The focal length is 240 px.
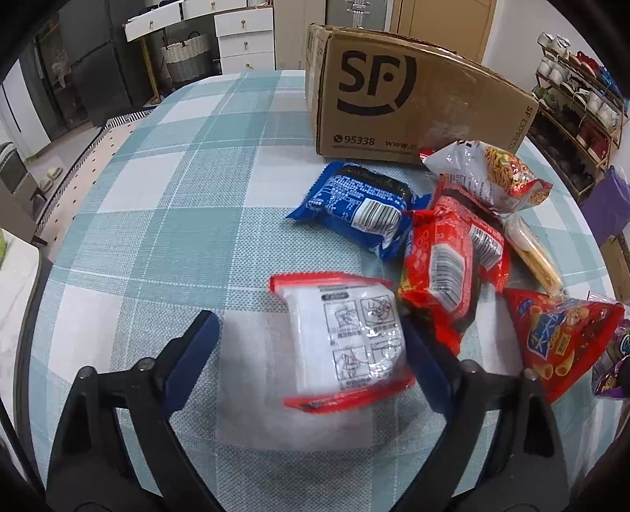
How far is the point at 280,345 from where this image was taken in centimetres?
13.5

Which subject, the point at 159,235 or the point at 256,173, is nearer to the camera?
the point at 159,235

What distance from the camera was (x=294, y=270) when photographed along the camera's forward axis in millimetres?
162

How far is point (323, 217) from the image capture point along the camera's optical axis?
0.168 meters

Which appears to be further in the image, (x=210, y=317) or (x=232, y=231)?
(x=232, y=231)

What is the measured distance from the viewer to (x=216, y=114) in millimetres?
286

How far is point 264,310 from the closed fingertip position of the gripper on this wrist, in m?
0.031

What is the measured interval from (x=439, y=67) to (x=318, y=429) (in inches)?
10.61

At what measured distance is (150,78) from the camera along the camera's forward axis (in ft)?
4.444

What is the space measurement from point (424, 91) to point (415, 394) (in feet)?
0.737

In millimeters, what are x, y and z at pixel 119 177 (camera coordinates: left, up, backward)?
(225, 86, -215)

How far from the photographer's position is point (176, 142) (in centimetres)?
24.6

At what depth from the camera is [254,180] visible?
0.681ft

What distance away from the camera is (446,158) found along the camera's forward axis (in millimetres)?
170

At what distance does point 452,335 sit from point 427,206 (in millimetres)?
90

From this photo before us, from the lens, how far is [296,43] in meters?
1.191

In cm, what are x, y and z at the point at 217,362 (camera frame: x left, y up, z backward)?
(5.4, -6.7, -12.7)

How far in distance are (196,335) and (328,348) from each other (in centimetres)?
5.9

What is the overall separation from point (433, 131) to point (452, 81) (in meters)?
0.054

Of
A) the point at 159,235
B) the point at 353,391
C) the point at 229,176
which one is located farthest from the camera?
the point at 229,176

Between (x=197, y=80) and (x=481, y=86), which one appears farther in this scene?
(x=197, y=80)

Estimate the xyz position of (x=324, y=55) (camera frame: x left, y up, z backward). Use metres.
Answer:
(-0.012, 0.141, -0.134)

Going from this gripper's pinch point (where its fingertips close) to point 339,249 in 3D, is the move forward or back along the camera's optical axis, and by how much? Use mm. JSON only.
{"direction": "forward", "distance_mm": 42}

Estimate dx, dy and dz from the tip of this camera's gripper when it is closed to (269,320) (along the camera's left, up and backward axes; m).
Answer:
(0.023, -0.008, -0.013)

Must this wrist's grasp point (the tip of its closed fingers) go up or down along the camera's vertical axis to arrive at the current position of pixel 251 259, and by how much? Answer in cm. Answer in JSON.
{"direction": "up", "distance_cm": 2.8}

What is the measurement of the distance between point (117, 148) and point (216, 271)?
67.47 inches

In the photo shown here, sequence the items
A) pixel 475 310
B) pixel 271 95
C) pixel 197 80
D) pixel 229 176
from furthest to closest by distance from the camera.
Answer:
pixel 197 80
pixel 271 95
pixel 229 176
pixel 475 310
